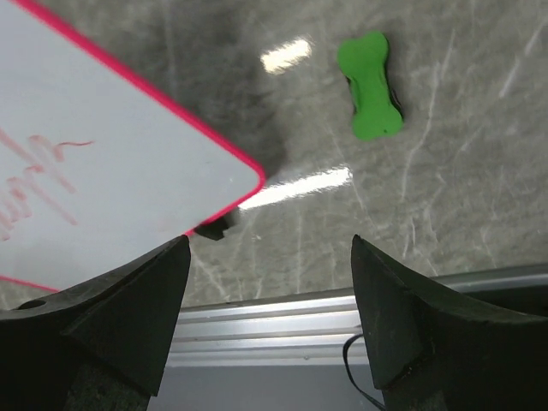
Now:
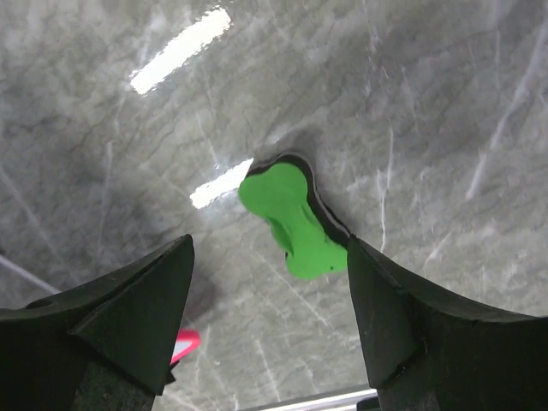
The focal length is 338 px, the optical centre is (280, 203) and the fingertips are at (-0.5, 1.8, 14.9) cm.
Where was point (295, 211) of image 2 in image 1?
[373, 73]
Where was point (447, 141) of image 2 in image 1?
[493, 44]
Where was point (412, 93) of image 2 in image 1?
[475, 2]
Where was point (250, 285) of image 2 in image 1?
[312, 155]
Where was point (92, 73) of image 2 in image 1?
out of view
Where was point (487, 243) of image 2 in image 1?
[509, 142]
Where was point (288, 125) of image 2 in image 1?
[381, 15]
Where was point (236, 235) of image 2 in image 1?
[317, 104]
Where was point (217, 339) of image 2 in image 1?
[268, 210]
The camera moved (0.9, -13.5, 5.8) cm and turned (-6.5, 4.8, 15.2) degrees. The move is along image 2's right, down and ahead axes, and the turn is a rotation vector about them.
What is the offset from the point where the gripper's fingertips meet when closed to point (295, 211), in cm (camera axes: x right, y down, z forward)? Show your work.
Match in image 1: (373, 73)
Lens distortion: small
Without the rotation = (373, 73) rotated by (6.5, -4.8, -15.2) degrees = (304, 12)
Parallax in y = 12 − 211 = -199 px
Pixels from centre = 12 − 203 = -191 px
Depth = (focal length × move down − pixels from centre × move ahead) / parallax = (338 × (-13.5) − (-191) × 5.8) / (-199) = (-4563 − (-1107.8)) / (-199) = -3455.2 / (-199) = 17.4 cm
Right of the camera = (x − centre x) × depth / focal length = (295 − 280) × 17.4 / 338 = 0.8 cm
Down from the camera = (y − centre y) × depth / focal length = (211 − 203) × 17.4 / 338 = 0.4 cm
Offset = (right, down, depth) − fingertips = (0.8, 0.4, 17.4) − (-0.5, 1.8, 14.9) = (1.3, -1.4, 2.5) cm
Would the fingertips close on that exact spot? no
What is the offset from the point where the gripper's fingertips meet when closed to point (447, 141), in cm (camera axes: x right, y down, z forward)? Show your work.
Match in image 1: (493, 44)
Lens distortion: small
Without the rotation = (493, 44) rotated by (6.5, -4.8, -15.2) degrees = (414, -46)
Parallax in y = -46 − 141 = -187 px
Pixels from centre = -46 − 203 = -249 px
Depth = (focal length × move down − pixels from centre × move ahead) / parallax = (338 × (-13.5) − (-249) × 5.8) / (-187) = (-4563 − (-1444.2)) / (-187) = -3118.8 / (-187) = 16.7 cm
Right of the camera = (x − centre x) × depth / focal length = (447 − 280) × 16.7 / 338 = 8.3 cm
Down from the camera = (y − centre y) × depth / focal length = (141 − 203) × 16.7 / 338 = -3.1 cm
Offset = (right, down, depth) − fingertips = (8.3, -3.1, 16.7) − (-0.5, 1.8, 14.9) = (8.8, -4.9, 1.8) cm
Would the fingertips close on that exact spot? no
